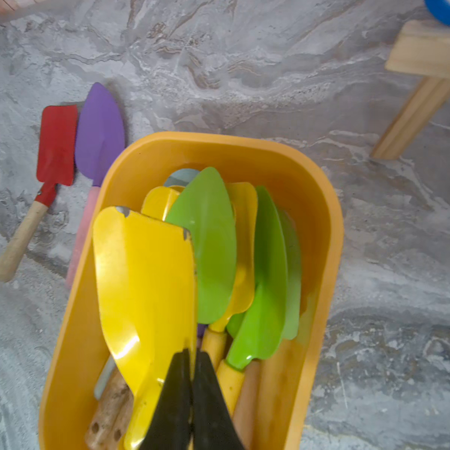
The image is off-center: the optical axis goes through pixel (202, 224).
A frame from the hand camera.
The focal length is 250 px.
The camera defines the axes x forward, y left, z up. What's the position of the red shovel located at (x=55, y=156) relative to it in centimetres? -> (31.0, 16.8, 7.5)
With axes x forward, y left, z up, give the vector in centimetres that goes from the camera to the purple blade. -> (28.2, 10.3, 9.9)
